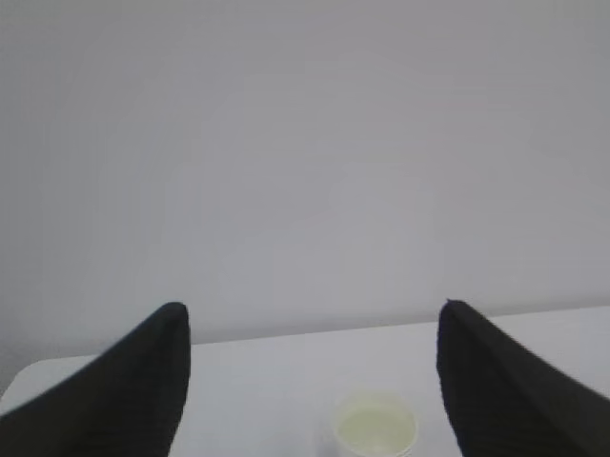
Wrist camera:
Query: Calculate the distance from the point at (300, 204) to the paper cup @ (376, 428). Reply in plain English.
Result: It comes to 27.6 centimeters.
Query: From where this photo was taken, how far away is the paper cup @ (376, 428)? Reply in plain English.
Result: The depth is 43.4 centimeters.
Query: The point at (255, 299) — depth? Reply in plain English.
Result: About 65.5 centimeters from the camera.
Query: Verify: the point at (127, 145) has smaller depth from the camera than the point at (518, 352).
Result: No
Query: Please report the distance between the lens and the point at (262, 90). Reply in plain English.
Result: Approximately 53.5 centimeters.
Query: camera to the point at (246, 223) distance pls
Reply in plain English.
Result: Maybe 60.4 centimeters.
Query: What depth would a depth sensor at the camera report for the point at (256, 71)? Reply in plain English.
Result: Maybe 52.6 centimeters.
